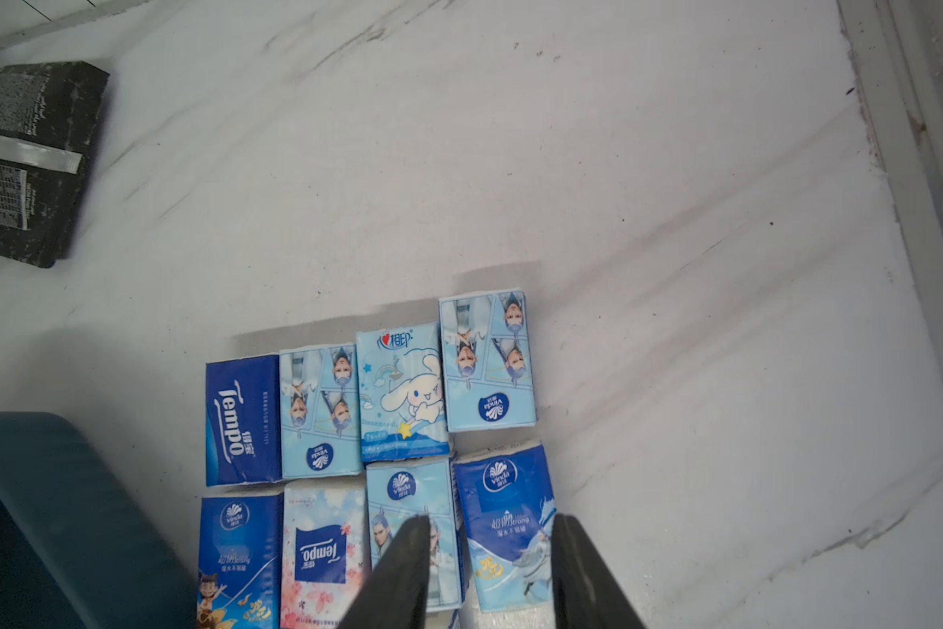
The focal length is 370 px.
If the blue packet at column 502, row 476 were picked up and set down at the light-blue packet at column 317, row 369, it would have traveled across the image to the left.
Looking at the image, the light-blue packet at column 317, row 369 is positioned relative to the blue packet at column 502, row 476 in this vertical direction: up.
